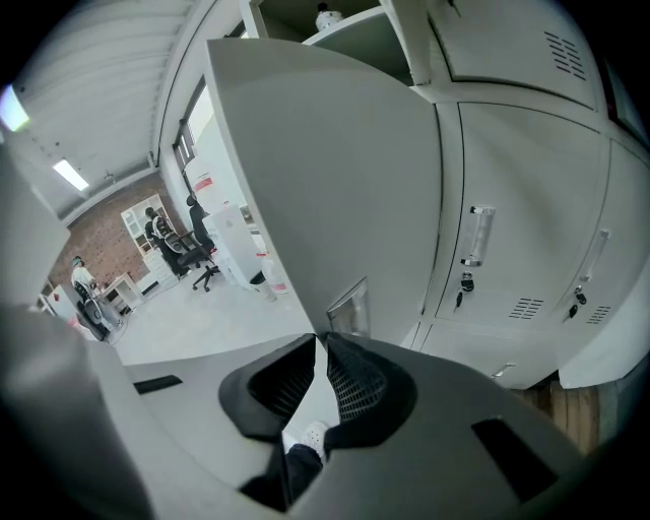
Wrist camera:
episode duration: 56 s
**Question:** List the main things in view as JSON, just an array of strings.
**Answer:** ["lockers", "keys", "office chairs", "people", "desk", "shelf unit", "ceiling lights", "gripper fingers"]

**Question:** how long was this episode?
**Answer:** 56 seconds

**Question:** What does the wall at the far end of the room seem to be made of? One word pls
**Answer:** Brick

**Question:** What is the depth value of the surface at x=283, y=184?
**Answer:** 7.6 centimetres

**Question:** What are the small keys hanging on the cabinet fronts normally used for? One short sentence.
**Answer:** They lock and unlock the cabinet doors.

